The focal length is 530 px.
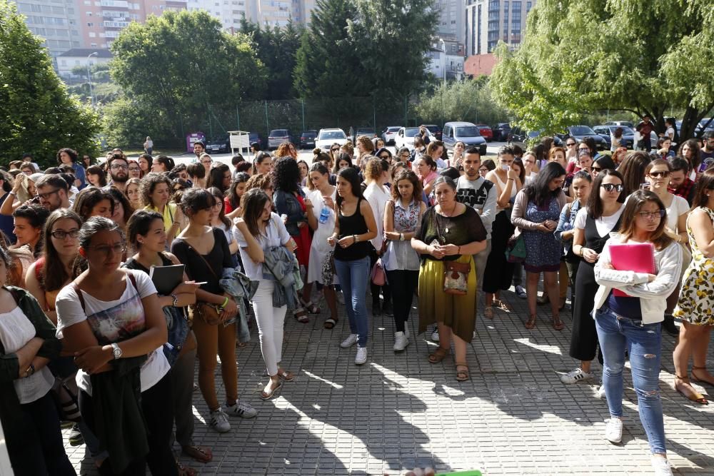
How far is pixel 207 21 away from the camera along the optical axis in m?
39.2

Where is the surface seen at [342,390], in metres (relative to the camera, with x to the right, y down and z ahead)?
(-0.13, 1.34, 4.67)

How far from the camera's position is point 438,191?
15.2 ft

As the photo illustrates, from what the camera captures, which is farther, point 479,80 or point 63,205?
point 479,80

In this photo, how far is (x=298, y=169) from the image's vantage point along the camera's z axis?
6.02 m

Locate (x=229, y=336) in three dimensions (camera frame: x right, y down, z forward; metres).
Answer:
(-0.97, 0.75, 4.04)

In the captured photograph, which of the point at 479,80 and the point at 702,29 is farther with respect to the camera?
the point at 479,80

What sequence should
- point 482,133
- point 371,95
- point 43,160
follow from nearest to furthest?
point 43,160
point 482,133
point 371,95

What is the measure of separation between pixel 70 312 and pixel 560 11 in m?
18.9

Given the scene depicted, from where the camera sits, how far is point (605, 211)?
446cm

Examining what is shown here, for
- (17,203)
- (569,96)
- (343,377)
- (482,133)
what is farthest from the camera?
(482,133)

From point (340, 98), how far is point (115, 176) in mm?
32384

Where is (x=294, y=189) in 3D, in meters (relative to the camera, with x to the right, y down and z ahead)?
(-0.70, -0.55, 5.94)

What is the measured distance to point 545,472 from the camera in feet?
11.3

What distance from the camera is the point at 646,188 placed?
500cm

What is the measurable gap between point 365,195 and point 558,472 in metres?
3.43

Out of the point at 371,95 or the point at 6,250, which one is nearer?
the point at 6,250

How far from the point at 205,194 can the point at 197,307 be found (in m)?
0.80

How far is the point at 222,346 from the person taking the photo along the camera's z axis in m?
4.07

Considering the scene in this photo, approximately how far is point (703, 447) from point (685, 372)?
33.4 inches

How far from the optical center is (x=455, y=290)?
469cm

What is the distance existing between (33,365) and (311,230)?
3818 mm

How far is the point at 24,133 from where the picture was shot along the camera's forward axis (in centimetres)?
1552
